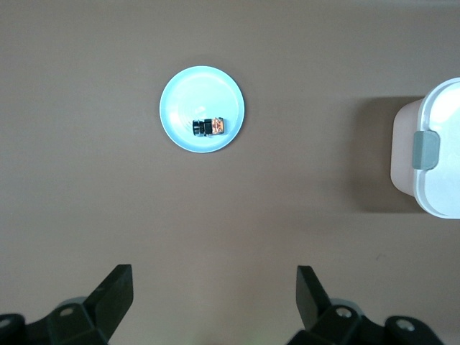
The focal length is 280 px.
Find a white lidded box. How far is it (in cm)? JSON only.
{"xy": [447, 108], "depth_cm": 45.4}
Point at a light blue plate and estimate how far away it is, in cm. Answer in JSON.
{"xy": [180, 94], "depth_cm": 61.2}
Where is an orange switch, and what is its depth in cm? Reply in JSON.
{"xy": [210, 127], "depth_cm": 59.8}
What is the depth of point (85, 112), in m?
0.631
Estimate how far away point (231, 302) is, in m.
0.673
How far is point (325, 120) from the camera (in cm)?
61.6
